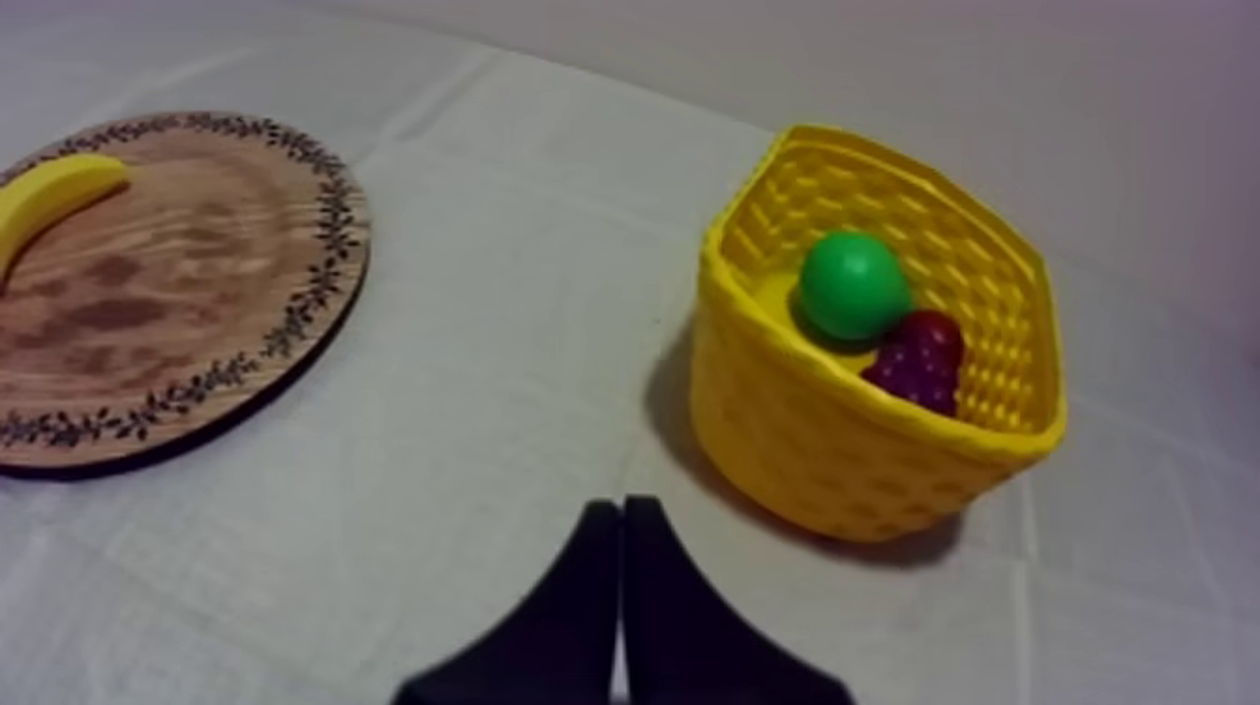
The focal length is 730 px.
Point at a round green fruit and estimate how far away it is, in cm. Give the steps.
Location: (855, 287)
Edges: (855, 233), (855, 340)
Size in pixels = 340 − 233 = 107 px
Physical size ≈ 6.4 cm
Depth = focal length × physical size / size in pixels = 730 × 6.4 / 107 = 43.7 cm
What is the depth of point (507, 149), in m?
0.499
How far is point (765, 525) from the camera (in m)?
0.333
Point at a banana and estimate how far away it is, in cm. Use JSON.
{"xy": [72, 179], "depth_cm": 33.2}
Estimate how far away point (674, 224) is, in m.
0.483
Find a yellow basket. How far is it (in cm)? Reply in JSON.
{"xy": [863, 465], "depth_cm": 28.1}
